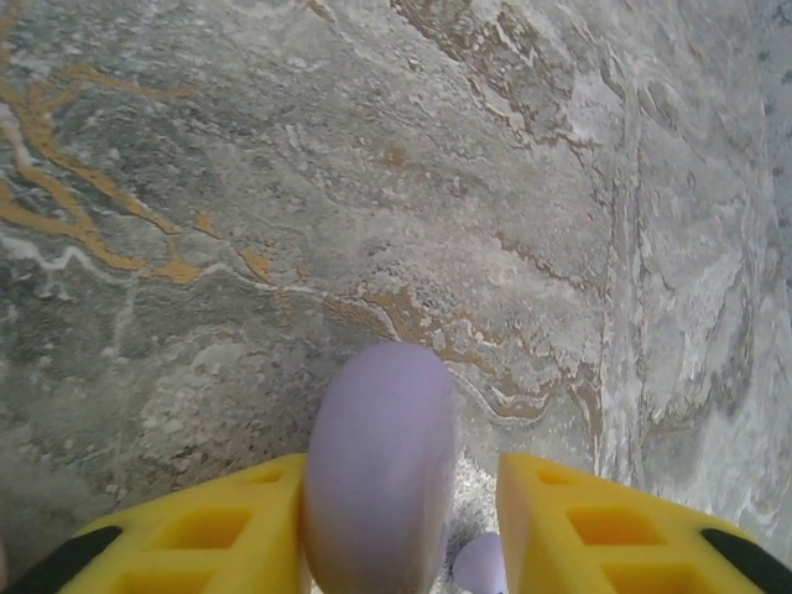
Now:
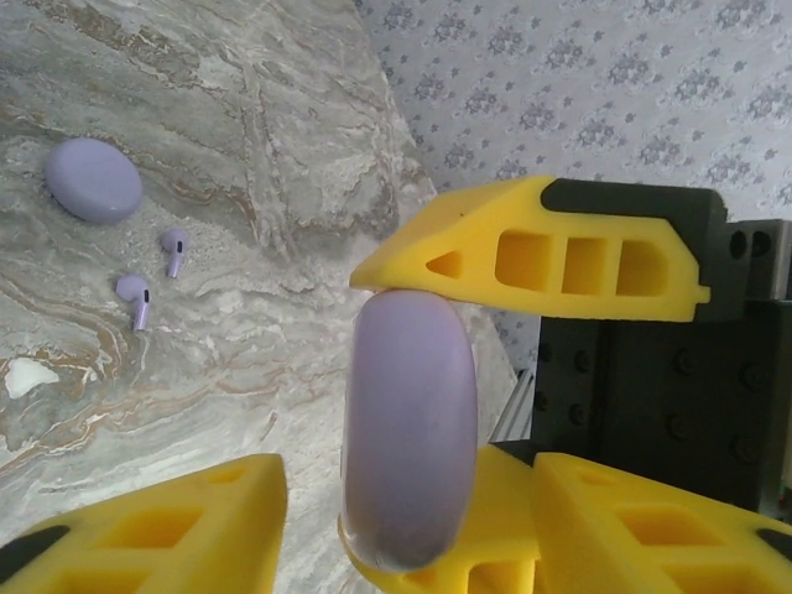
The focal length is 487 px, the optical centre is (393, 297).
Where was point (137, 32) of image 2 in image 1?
[495, 19]
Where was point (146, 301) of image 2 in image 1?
out of view
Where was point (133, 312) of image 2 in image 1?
out of view
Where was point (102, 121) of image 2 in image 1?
[394, 248]
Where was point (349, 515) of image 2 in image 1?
moved
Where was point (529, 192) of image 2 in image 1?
moved
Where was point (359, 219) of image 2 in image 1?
[716, 382]
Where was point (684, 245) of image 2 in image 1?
moved
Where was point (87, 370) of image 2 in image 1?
out of view
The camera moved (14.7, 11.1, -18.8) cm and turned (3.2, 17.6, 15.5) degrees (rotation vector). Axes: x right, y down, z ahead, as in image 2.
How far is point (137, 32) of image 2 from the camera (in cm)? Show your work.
In image 1: (495, 19)
Lens distortion: small
Corrected for the turn = (495, 19) rotated by (-3.2, -17.6, -15.5) degrees = (272, 56)
Disparity in x = 272 - 137 = 135 px
Pixels from centre = 272 - 393 = -121 px
Depth = (focal length × move right - pixels from centre × move ahead) / disparity = (487 × 14.7 - (-121) × (-18.8)) / 135 = (7158.9 - 2274.8) / 135 = 4884.1 / 135 = 36.2 cm
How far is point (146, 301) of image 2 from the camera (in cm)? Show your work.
In image 1: out of view, so can't triangulate
Estimated depth ≈ 28.4 cm
